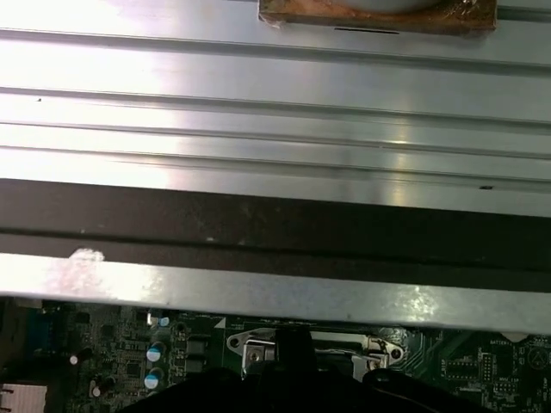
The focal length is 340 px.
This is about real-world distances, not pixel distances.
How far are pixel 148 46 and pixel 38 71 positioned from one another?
0.256ft

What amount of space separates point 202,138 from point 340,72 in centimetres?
10.5

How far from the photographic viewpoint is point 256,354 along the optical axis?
0.194m

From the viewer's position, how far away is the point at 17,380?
0.561 ft

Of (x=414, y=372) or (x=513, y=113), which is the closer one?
(x=414, y=372)

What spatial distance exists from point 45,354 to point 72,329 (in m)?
0.019

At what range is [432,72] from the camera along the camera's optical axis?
235mm

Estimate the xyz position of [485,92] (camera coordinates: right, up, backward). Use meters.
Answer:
(0.148, 0.082, -0.235)

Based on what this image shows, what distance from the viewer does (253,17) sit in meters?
0.232

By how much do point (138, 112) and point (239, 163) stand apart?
0.079 meters

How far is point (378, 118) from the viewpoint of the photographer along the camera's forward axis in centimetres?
23.6

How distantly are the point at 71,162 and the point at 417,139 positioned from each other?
240 millimetres

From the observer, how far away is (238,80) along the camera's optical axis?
0.767 feet

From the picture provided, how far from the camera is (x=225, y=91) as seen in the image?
9.20 inches

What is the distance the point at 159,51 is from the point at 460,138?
0.217m

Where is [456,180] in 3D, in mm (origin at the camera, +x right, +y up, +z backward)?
(128, 21, -237)

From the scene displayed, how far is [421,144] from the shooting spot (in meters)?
0.236

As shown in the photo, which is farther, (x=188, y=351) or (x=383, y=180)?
(x=383, y=180)

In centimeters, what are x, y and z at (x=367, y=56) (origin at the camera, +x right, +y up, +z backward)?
(6.4, 10.6, -23.4)

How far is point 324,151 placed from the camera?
236 millimetres

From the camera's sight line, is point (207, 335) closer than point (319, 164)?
Yes
